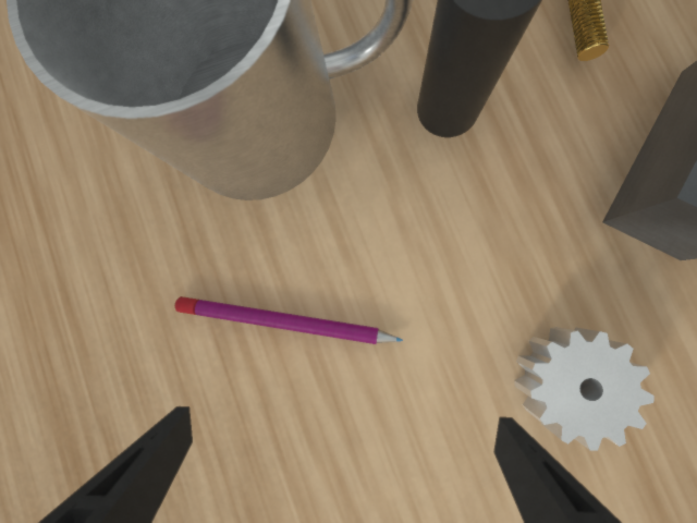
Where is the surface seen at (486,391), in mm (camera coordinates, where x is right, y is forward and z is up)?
(61, 162, -57)

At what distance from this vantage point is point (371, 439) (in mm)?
165

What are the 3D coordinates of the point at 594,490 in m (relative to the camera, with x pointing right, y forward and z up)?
(0.103, 0.155, -0.096)

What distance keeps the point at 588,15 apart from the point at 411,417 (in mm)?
190

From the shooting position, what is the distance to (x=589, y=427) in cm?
14.1

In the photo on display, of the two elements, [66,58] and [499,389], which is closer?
[66,58]

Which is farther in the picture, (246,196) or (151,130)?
(246,196)

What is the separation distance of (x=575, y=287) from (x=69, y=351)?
24.0 cm

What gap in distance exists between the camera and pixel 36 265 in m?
0.186

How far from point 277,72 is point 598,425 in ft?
0.550

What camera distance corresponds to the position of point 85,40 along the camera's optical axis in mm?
127

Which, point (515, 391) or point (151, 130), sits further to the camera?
point (515, 391)

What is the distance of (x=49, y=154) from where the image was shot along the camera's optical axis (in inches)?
7.53

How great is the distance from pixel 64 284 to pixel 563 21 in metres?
0.273

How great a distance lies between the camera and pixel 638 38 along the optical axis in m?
0.170

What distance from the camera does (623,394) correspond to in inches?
5.55

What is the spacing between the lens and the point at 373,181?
0.175 meters
